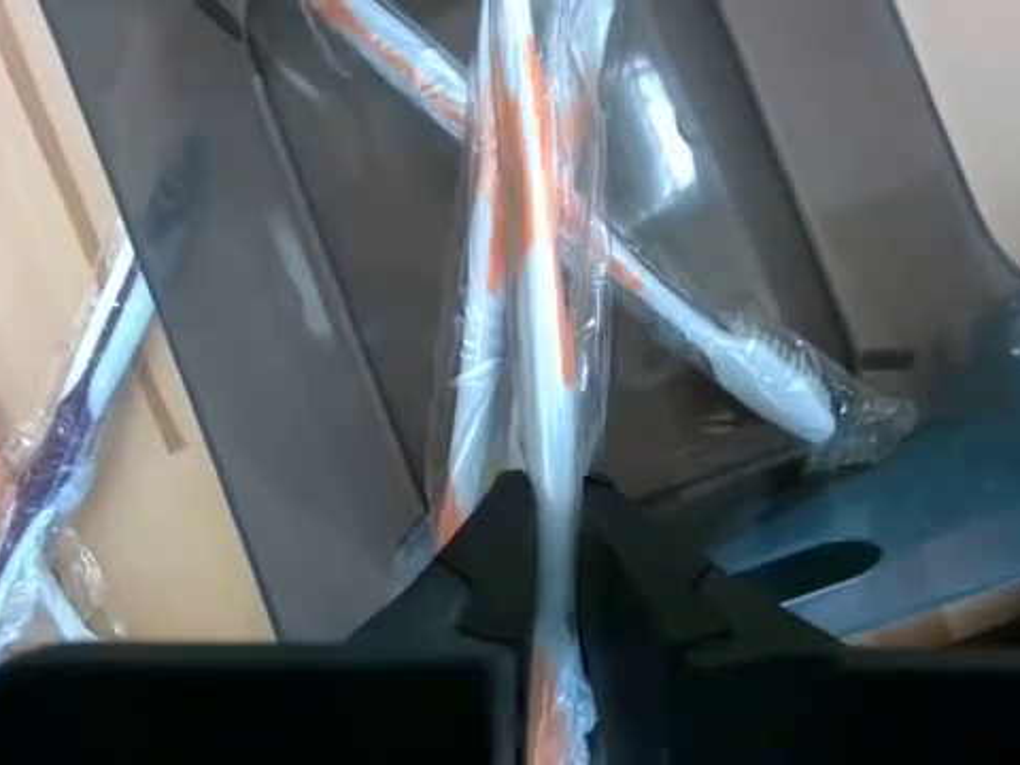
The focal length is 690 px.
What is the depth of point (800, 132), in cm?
17.5
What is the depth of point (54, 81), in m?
0.196
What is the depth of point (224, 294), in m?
0.193
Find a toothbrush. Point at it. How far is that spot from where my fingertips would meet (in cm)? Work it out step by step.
Where the fingertips would meet: pixel (557, 504), depth ≈ 10.9 cm
Toothbrush: pixel (52, 487), depth ≈ 19.1 cm
Ahead = object depth − fingertip depth = 19.1 − 10.9 = 8.2 cm
Right of the fingertips ≈ -13.3 cm
Down from the fingertips ≈ 0.9 cm
Distance = √(ahead² + right² + down²) = √(8.2² + (-13.3)² + 0.9²) = 15.7 cm
